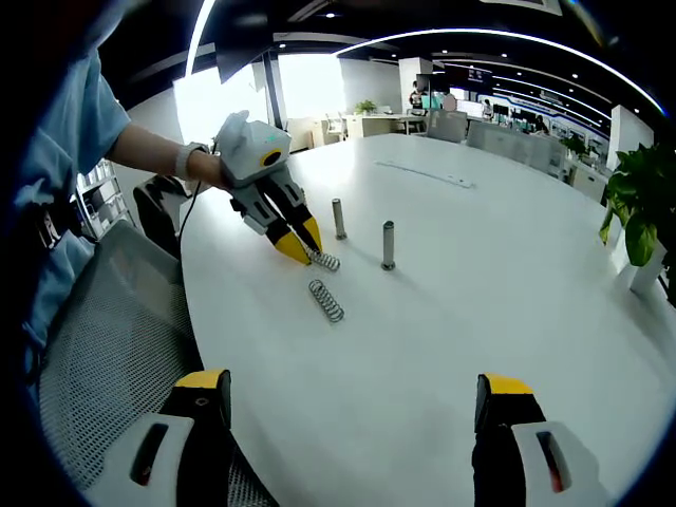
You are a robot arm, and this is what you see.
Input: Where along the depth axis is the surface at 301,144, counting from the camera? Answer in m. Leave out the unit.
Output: 4.294
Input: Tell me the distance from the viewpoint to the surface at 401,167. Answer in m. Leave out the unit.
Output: 0.561
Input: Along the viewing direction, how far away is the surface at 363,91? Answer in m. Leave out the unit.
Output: 3.942
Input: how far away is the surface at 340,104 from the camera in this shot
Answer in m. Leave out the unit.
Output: 3.989
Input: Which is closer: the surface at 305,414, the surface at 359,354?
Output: surface at 305,414
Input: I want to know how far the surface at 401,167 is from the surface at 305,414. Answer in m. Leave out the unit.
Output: 0.601
